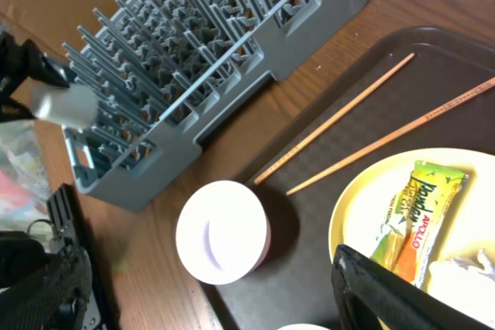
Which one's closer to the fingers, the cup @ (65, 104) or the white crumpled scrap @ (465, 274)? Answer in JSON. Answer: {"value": "white crumpled scrap"}
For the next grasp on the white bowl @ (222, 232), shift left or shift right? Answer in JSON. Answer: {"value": "right"}
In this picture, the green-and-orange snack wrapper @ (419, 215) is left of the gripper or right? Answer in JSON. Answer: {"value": "right"}
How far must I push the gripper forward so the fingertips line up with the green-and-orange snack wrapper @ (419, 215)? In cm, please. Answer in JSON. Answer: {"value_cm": 16.4}
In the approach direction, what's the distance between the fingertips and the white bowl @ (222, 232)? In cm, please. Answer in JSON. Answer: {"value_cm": 24.5}
